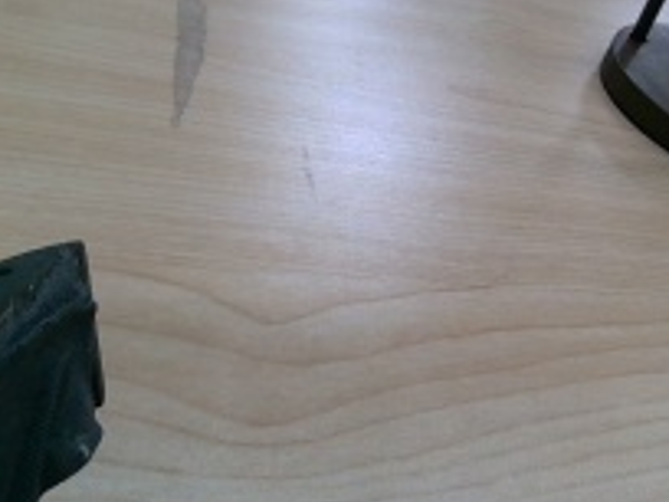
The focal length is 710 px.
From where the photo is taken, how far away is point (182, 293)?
0.508ft

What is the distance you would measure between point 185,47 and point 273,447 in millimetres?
139

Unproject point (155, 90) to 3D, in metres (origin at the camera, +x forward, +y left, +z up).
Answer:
(0.205, 0.050, 0.045)

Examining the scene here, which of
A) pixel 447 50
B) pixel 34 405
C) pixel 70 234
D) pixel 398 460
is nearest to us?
pixel 34 405

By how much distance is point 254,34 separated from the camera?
241 mm

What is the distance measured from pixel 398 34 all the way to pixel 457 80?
0.032 m

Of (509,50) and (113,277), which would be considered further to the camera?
(509,50)

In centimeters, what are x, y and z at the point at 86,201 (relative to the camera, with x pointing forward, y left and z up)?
(16.7, 5.7, 1.1)

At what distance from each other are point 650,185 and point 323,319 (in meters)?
0.137

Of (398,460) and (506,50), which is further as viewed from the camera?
(506,50)

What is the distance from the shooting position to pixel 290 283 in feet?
0.537

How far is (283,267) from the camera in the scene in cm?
16.7

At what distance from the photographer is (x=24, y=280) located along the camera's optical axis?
3.02 inches

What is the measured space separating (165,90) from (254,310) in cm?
8.3

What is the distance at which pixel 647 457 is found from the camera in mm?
150

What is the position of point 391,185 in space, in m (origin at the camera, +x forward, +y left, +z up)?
(0.199, -0.016, 0.018)

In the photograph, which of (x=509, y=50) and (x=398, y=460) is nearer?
(x=398, y=460)

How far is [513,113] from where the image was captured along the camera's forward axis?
24.5 centimetres

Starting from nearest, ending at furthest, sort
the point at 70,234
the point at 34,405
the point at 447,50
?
1. the point at 34,405
2. the point at 70,234
3. the point at 447,50

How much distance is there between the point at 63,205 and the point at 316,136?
74mm

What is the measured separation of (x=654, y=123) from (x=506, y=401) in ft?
0.492

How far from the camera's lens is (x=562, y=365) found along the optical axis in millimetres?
164

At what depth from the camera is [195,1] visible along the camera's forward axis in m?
0.247
